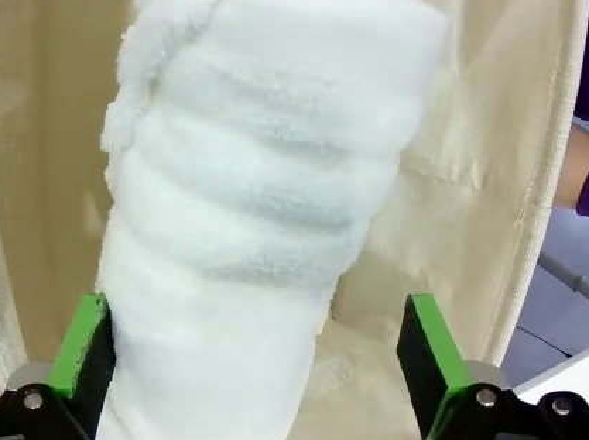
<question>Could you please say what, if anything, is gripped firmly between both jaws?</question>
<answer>Nothing at the moment</answer>
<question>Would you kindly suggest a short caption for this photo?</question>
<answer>Rolled white towel in a beige fabric bin</answer>
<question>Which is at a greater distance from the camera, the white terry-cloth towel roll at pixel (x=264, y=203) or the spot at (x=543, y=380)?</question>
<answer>the spot at (x=543, y=380)</answer>
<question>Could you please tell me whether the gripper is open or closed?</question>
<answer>The gripper is open.</answer>
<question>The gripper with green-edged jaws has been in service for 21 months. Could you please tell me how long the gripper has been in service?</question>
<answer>The gripper has been in service for 21 months.</answer>
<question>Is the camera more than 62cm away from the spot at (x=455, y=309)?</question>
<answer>no</answer>
